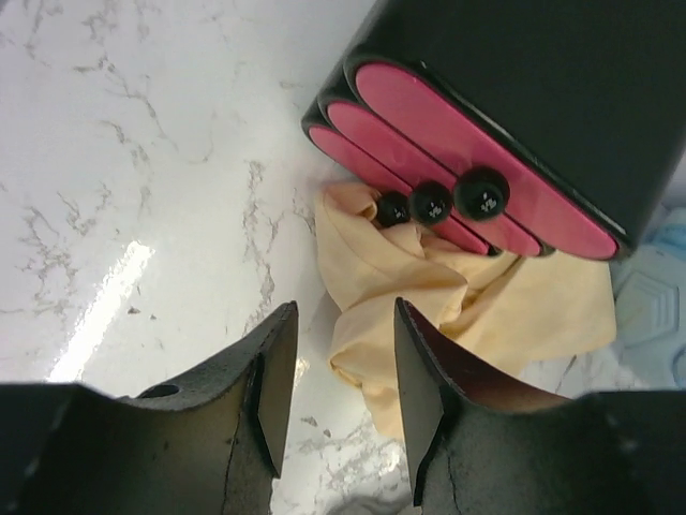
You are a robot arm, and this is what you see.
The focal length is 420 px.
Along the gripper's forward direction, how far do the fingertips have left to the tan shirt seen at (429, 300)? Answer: Around 89 mm to go.
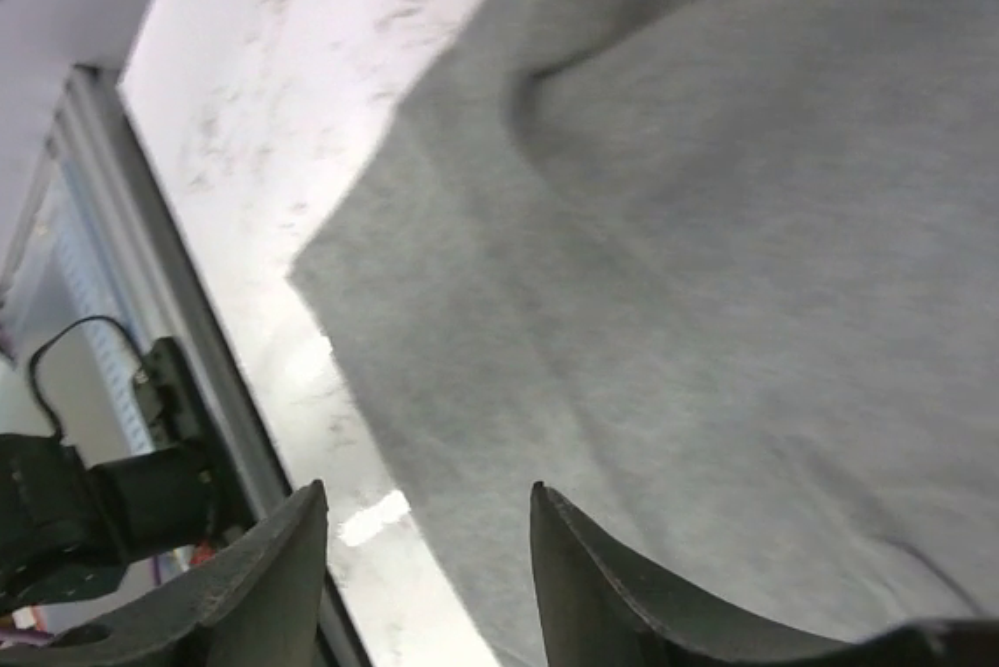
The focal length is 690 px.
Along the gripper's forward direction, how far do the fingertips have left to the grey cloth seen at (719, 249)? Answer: Around 94 mm to go.
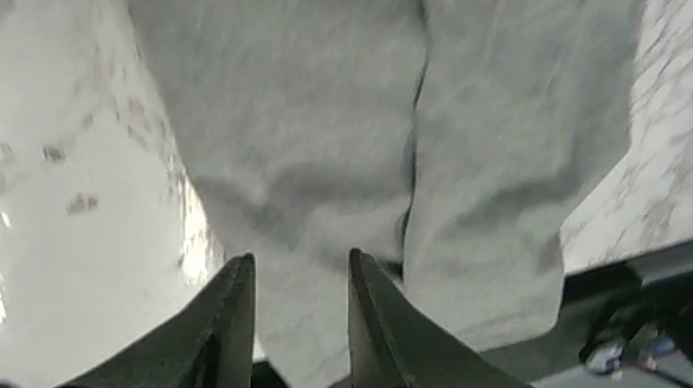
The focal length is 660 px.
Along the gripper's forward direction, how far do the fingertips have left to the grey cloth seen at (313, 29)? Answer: Around 89 mm to go.
